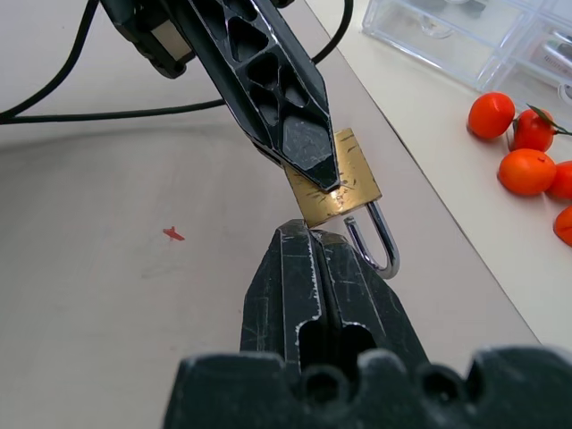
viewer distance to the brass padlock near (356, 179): 4.2 in
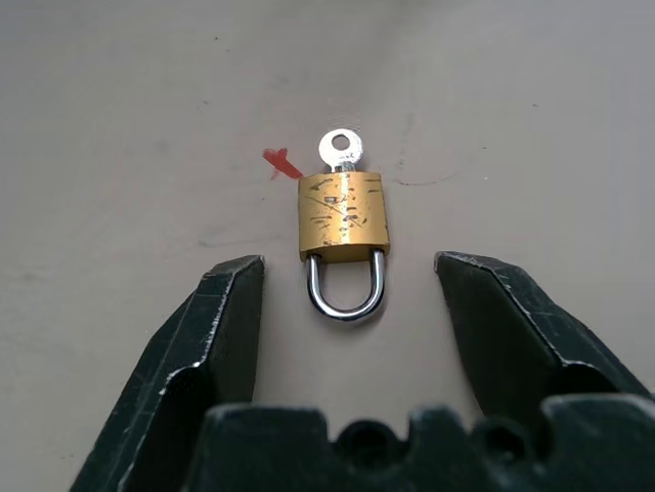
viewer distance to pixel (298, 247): 4.4 in
